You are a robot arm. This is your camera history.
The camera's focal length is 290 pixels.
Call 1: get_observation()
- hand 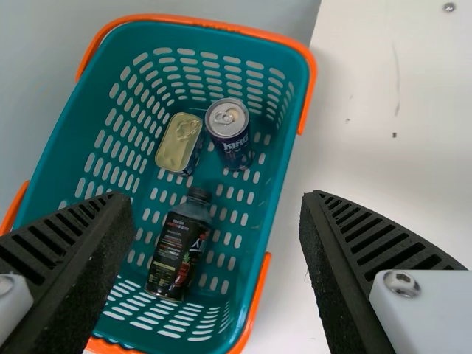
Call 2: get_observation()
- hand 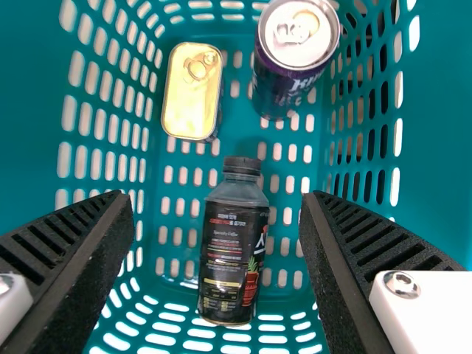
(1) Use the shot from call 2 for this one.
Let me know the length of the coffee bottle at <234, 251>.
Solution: 6.4 in
